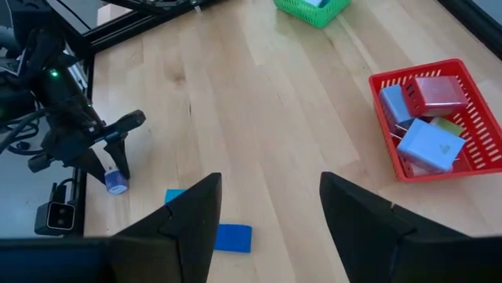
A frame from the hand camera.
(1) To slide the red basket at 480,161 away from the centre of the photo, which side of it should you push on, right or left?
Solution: left
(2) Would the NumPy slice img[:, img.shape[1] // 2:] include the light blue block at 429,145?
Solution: yes
